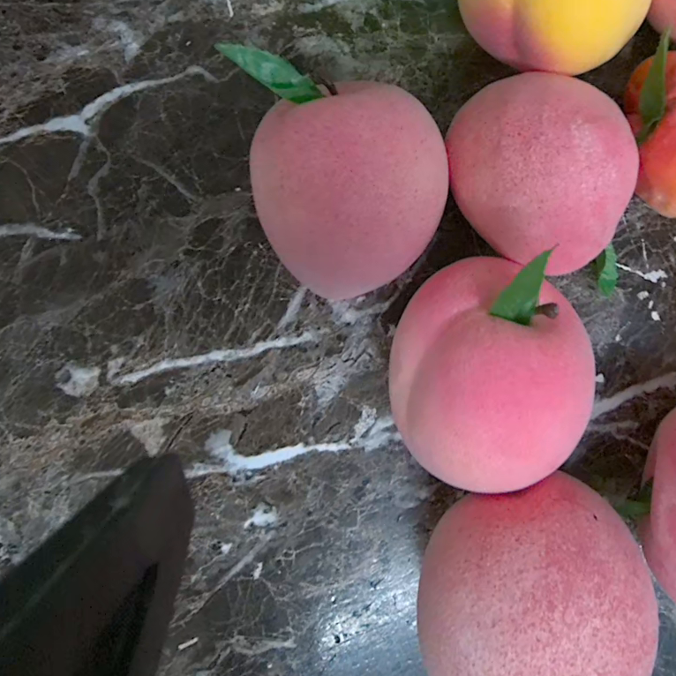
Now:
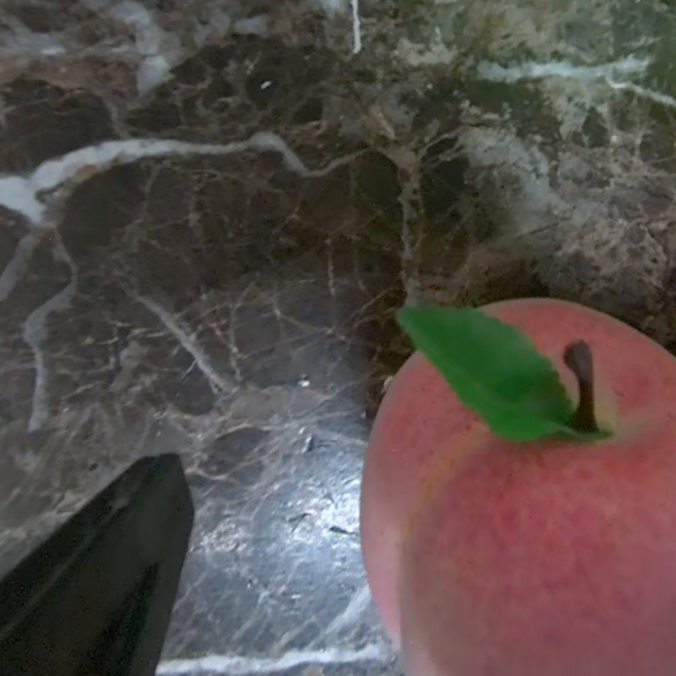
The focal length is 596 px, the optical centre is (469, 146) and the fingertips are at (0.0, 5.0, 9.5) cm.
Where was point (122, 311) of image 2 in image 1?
[134, 169]
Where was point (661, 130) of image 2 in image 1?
[410, 13]
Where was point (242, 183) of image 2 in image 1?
[185, 93]
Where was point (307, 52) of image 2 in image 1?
[206, 22]
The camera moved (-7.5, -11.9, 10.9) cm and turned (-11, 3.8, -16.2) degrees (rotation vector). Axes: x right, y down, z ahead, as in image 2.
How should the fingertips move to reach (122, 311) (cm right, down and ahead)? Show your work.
In image 1: (134, 169)
Lens distortion: small
Corrected for the turn = (134, 169) rotated by (11, -3.8, 16.2) degrees = (94, -54)
Shift in y = -54 - 311 = -365 px
Pixels from centre = -54 - 146 = -200 px
Depth = (focal length * move down - pixels from centre * move ahead) / shift = (596 * (-11.9) - (-200) * 10.9) / (-365) = (-7092.4 - (-2180)) / (-365) = -4912.4 / (-365) = 13.5 cm
Right of the camera: about -7.9 cm
Down from the camera: about 3.5 cm
From the fingertips = (right, down, depth) - fingertips = (-7.9, 3.5, 13.5) - (0.0, 5.0, 9.5) = (-7.9, -1.5, 4.0) cm
Is that point where the fingertips would close? no
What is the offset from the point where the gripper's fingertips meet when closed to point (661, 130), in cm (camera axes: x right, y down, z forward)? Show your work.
In image 1: (410, 13)
Lens distortion: small
Corrected for the turn = (410, 13) rotated by (11, -3.8, 16.2) degrees = (424, -132)
Shift in y = -132 - 130 = -262 px
Pixels from centre = -132 - 146 = -278 px
Depth = (focal length * move down - pixels from centre * move ahead) / shift = (596 * (-11.9) - (-278) * 10.9) / (-262) = (-7092.4 - (-3030.2)) / (-262) = -4062.2 / (-262) = 15.5 cm
Right of the camera = (x - centre x) * depth / focal length = (661 - 469) * 15.5 / 596 = 5.0 cm
Down from the camera = (y - centre y) * depth / focal length = (130 - 146) * 15.5 / 596 = -0.4 cm
From the fingertips = (right, down, depth) - fingertips = (5.0, -0.4, 15.5) - (0.0, 5.0, 9.5) = (5.0, -5.4, 6.0) cm
Is that point where the fingertips would close? no
